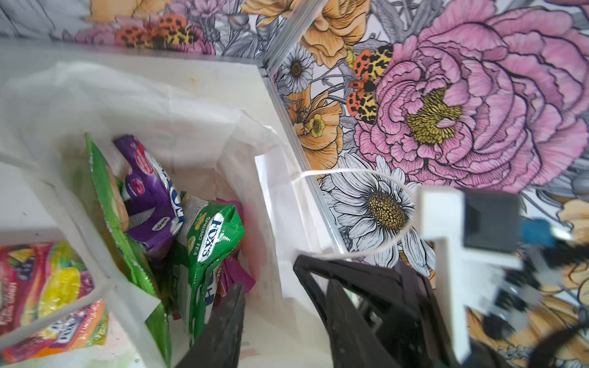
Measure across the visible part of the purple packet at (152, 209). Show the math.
True size ≈ 11.2 cm
Opposite edges: (144, 147), (159, 259)
Size in pixels = √((159 - 144)² + (259 - 147)²) = 113 px
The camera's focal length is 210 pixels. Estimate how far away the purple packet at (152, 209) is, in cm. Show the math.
Depth = focal length × true size / size in pixels = 210 × 11.2 / 113 = 20.8 cm
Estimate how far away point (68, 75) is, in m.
0.126
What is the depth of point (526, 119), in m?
0.325
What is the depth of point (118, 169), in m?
0.199
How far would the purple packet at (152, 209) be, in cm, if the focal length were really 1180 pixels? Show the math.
Depth = focal length × true size / size in pixels = 1180 × 11.2 / 113 = 117.0 cm
